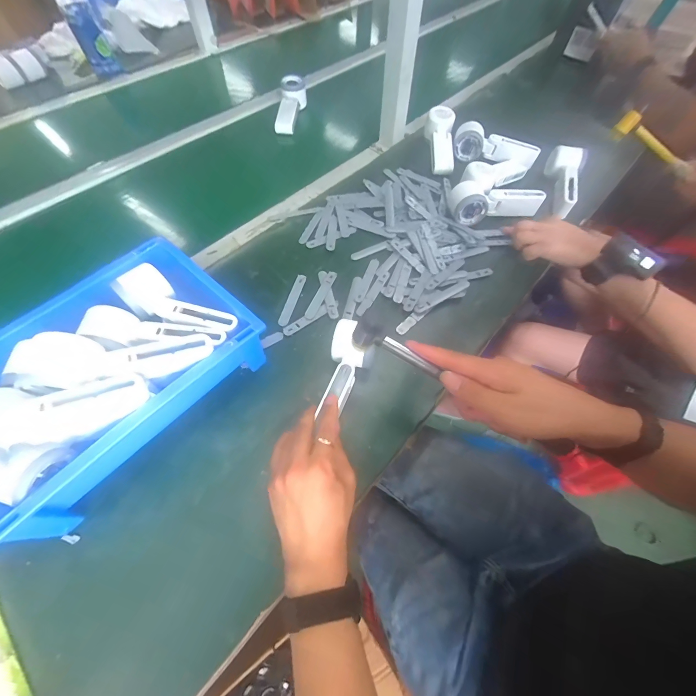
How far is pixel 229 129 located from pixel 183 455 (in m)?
0.765

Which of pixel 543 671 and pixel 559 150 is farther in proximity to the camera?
pixel 559 150

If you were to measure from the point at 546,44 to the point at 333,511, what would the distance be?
4.668ft

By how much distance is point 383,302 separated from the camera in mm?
485

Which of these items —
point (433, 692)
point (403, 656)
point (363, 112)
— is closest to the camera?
point (433, 692)

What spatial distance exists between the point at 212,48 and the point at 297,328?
1.121 m

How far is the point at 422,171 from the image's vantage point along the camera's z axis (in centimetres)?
65.6

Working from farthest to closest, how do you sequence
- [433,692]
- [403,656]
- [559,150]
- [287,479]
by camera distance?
[559,150], [403,656], [433,692], [287,479]

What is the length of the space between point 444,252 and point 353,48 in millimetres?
1641

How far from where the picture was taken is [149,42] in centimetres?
105.5

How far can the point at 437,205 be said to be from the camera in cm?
60.8

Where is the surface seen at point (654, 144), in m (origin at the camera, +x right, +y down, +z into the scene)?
(0.555, -0.369, 0.583)

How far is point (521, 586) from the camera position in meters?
0.414

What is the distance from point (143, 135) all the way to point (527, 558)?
1501 millimetres

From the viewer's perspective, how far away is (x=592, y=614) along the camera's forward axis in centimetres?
41.4

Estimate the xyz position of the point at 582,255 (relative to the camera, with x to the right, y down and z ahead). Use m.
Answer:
(0.345, -0.136, 0.474)

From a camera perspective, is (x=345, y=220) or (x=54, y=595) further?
(x=345, y=220)

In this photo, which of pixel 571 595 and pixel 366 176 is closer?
pixel 571 595

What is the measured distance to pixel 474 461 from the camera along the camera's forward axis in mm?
490

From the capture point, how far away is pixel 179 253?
0.422 meters

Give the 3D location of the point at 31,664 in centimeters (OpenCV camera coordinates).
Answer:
(-28.4, 28.4, 28.9)

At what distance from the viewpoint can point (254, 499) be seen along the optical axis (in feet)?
1.251

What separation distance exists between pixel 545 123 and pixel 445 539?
1.131 metres
